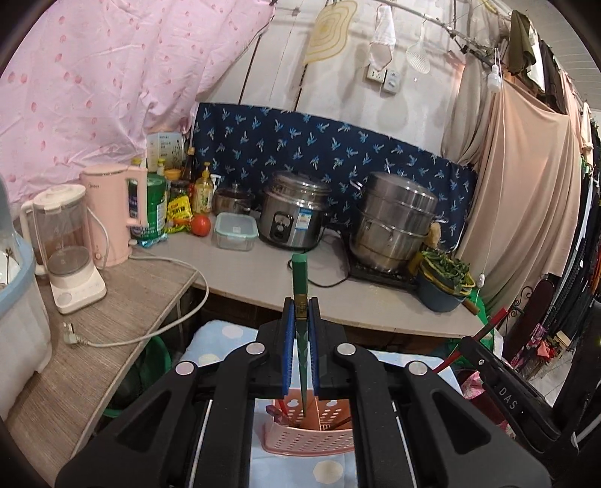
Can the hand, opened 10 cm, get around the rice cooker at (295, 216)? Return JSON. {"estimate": false}
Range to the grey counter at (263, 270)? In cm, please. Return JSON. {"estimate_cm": 70.0}
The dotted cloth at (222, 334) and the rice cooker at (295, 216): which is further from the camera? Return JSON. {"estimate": "rice cooker"}
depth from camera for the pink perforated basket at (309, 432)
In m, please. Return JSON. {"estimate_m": 0.206}
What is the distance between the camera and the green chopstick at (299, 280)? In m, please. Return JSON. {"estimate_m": 0.104}
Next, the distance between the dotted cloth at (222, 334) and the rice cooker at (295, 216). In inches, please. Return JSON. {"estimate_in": 18.4}
